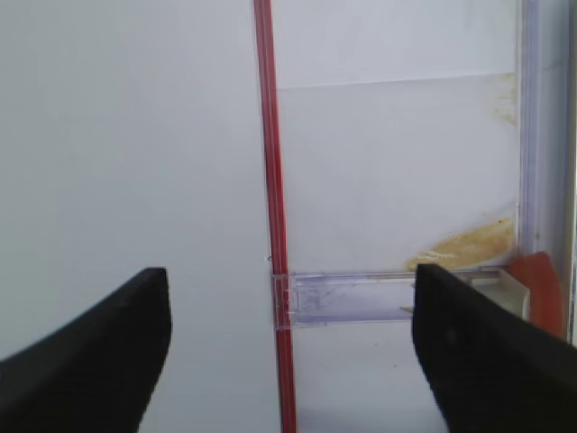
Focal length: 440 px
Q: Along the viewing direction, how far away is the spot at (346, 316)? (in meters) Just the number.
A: 0.313
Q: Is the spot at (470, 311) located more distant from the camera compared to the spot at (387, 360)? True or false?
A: false
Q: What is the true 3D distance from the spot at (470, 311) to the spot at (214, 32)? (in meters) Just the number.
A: 0.246
